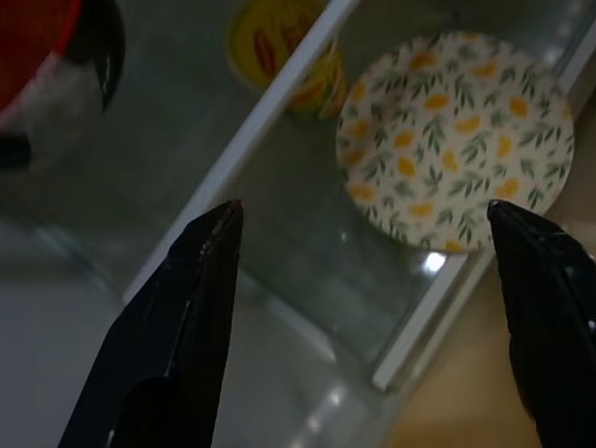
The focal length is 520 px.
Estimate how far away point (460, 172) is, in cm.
27.6
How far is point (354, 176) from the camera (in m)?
0.29
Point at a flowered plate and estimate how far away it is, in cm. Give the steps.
Position in the image: (457, 143)
Endpoints: (352, 200), (554, 80)
Size in pixels = √((554 - 352)² + (200 - 80)²) = 235 px
Actual size ≈ 12.4 cm
Depth = focal length · actual size / size in pixels = 520 · 12.4 / 235 = 27.4 cm
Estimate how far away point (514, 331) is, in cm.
9.6
